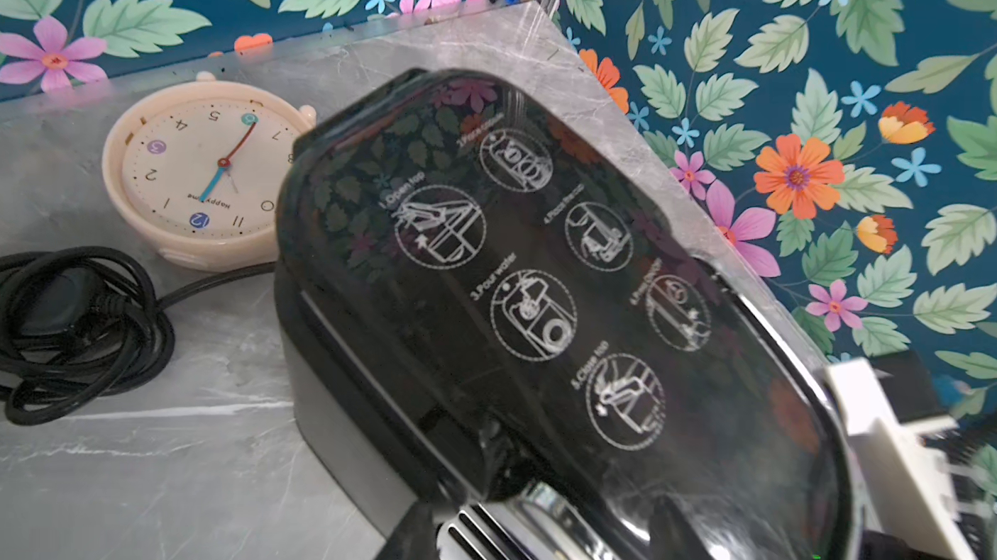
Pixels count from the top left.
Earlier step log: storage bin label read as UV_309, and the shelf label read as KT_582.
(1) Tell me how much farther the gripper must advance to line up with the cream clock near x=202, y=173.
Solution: About 0.239 m.
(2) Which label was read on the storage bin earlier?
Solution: The storage bin label was read as UV_309.
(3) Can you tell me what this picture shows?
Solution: A glossy black appliance with illustrated steps on its top sits on a grey marbled surface beside a pale round clock and a coiled black cable, with floral wallpaper behind.
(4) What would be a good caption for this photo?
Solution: A shiny black appliance and a little clock against bright floral wallpaper.
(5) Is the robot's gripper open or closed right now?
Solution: The gripper looks open, with its two dark fingertips apart at the bottom edge.
